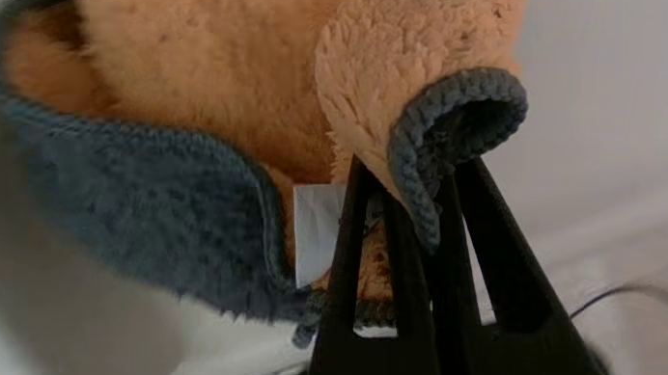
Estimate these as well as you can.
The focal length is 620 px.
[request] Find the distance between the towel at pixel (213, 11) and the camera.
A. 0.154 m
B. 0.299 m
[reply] A.
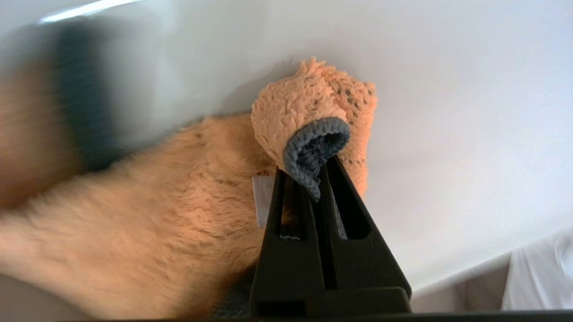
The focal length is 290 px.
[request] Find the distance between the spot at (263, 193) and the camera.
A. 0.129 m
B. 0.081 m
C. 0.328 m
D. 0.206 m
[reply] A.
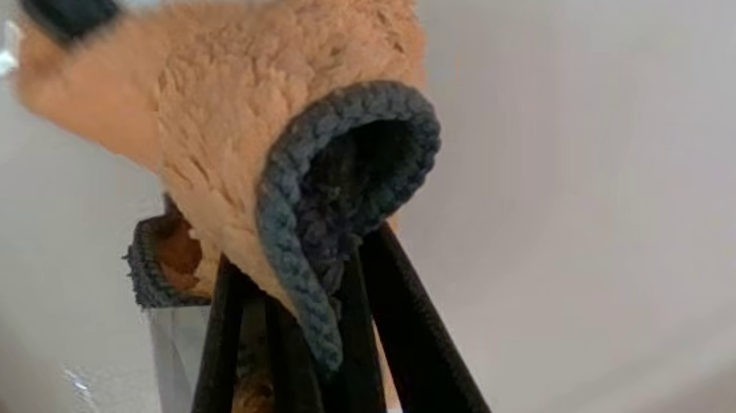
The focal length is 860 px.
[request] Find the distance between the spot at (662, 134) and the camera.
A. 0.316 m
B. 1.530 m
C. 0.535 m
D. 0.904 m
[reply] A.
